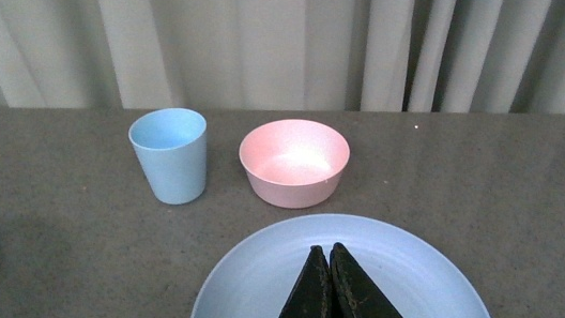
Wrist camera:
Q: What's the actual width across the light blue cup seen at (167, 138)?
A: 6.5 cm or so.
